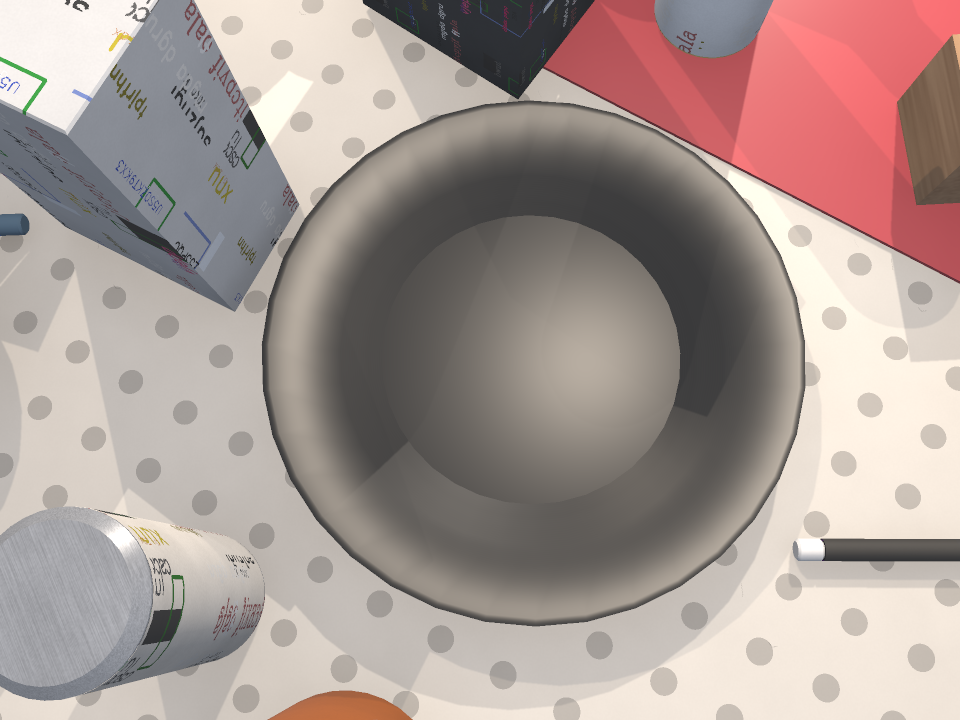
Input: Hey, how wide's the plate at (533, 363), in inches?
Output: Around 9 in across.
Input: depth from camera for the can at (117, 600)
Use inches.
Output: About 10 in from the camera.
